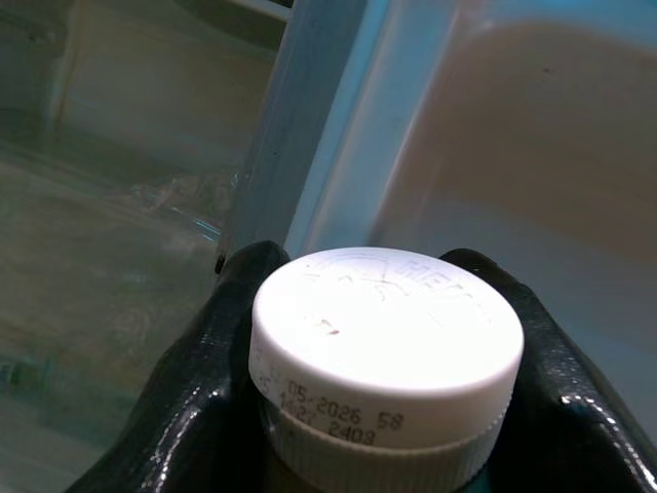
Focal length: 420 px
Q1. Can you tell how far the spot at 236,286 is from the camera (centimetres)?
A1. roughly 7.1 centimetres

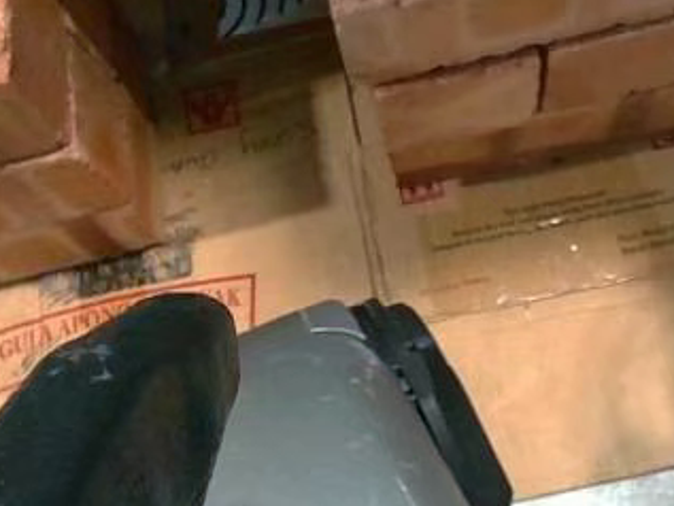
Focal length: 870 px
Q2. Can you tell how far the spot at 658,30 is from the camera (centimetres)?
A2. roughly 45.0 centimetres

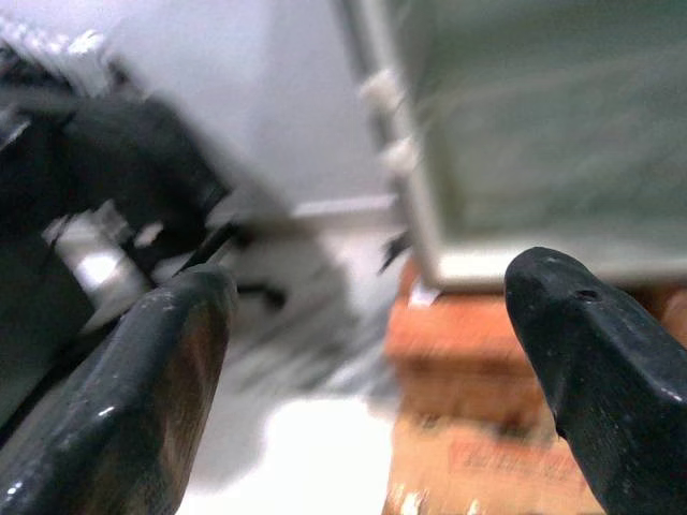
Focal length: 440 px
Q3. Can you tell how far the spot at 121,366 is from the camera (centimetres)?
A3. roughly 6.1 centimetres

